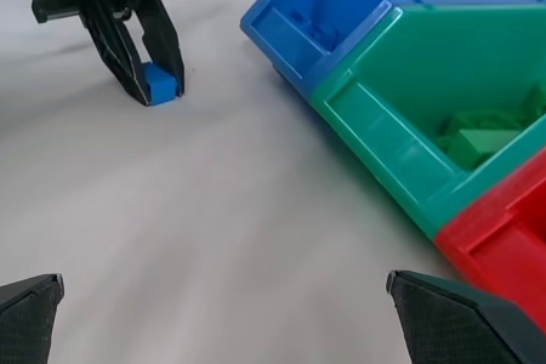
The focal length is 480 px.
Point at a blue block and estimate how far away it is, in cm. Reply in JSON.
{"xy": [161, 84], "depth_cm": 30.9}
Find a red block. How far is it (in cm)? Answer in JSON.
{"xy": [523, 244], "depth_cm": 17.9}
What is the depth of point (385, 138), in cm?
23.6
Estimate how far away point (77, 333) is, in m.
0.186
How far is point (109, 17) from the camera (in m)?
0.300
